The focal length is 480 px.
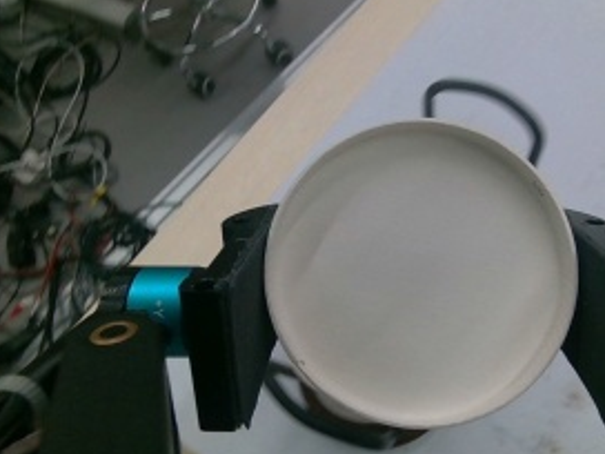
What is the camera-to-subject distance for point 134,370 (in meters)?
0.064

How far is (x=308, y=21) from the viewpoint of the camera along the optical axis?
1340 millimetres

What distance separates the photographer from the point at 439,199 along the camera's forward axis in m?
0.088

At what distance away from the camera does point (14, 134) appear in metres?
1.395

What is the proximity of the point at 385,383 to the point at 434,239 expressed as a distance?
28 millimetres

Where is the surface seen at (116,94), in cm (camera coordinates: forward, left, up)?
(140.0, 49.8, 36.0)

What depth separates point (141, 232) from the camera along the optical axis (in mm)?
1167

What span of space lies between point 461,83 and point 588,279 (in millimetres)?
342

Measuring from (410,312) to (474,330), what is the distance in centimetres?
1.2

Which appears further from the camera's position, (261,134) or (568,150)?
(261,134)

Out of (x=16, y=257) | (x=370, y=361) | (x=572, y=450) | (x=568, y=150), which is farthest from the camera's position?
(x=16, y=257)

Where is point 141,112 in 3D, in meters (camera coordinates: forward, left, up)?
(1.353, 0.419, 0.303)

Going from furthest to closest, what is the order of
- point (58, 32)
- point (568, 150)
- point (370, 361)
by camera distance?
point (58, 32)
point (568, 150)
point (370, 361)

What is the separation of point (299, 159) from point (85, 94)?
1.198 metres

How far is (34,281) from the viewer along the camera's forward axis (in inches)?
46.89

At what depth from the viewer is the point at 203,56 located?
4.522 ft

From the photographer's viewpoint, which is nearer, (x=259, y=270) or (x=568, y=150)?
(x=259, y=270)

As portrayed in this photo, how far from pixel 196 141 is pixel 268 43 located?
313mm

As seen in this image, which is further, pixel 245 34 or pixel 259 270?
pixel 245 34

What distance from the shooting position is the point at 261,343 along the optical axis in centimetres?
9.1

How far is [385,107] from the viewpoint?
0.401 meters

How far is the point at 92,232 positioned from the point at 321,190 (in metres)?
1.205

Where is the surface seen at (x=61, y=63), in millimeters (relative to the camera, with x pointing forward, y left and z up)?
(1487, 679, 466)
